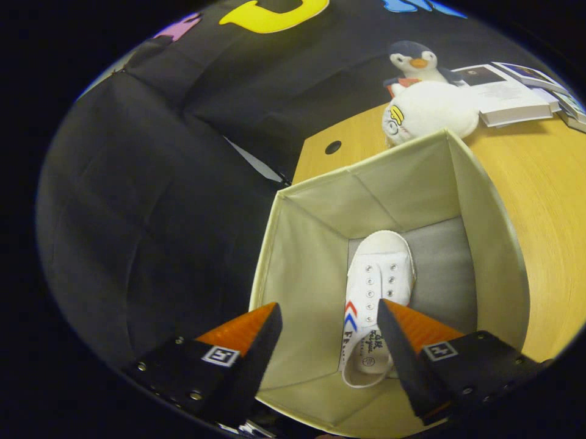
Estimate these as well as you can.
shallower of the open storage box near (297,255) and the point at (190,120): open storage box near (297,255)
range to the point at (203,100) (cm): 63
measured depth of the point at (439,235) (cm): 22
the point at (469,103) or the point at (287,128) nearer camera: point at (469,103)
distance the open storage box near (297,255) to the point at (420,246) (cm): 17
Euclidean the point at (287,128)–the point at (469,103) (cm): 64
